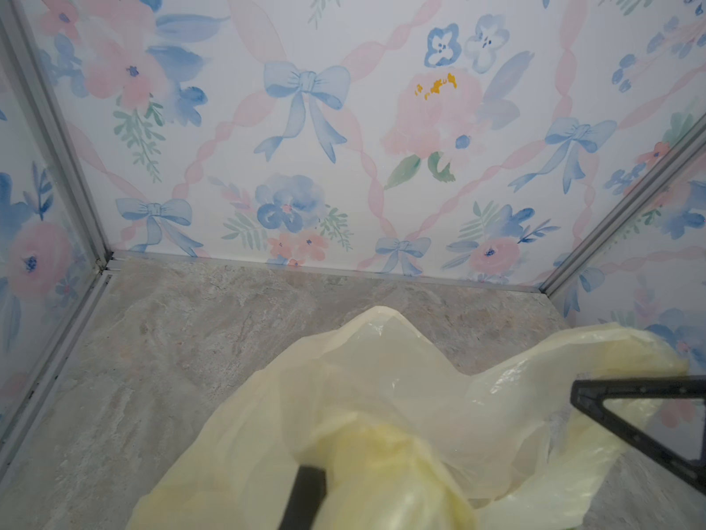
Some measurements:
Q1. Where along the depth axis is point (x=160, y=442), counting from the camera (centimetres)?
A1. 40 cm

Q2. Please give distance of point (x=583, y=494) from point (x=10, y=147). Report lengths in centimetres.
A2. 74 cm

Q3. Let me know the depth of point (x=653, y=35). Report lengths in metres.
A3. 0.55 m

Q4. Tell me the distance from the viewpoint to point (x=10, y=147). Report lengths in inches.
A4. 16 in

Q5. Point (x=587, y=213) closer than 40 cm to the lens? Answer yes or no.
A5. no

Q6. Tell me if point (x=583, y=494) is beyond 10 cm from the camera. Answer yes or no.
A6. yes

